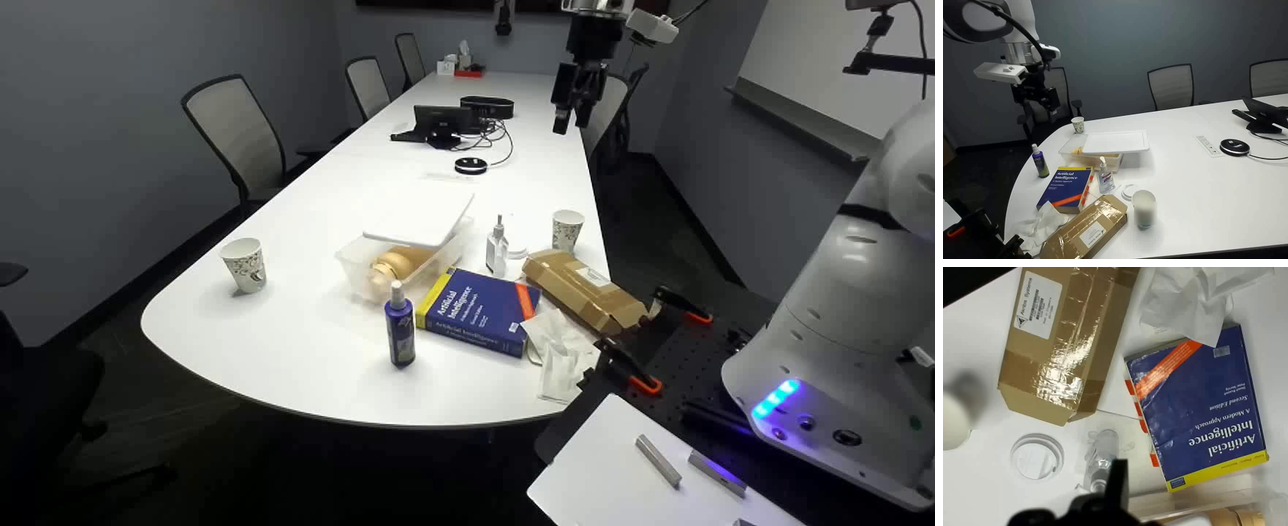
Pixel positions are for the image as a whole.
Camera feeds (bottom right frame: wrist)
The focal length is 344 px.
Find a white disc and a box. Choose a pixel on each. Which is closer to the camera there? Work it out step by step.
White disc: pixel (1037, 456), depth ~ 58.6 cm
Box: pixel (1069, 332), depth ~ 48.0 cm
Comparison: 48.0 < 58.6
Closer: box
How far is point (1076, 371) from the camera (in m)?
0.497
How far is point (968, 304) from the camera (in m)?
0.502
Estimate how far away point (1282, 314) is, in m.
0.557
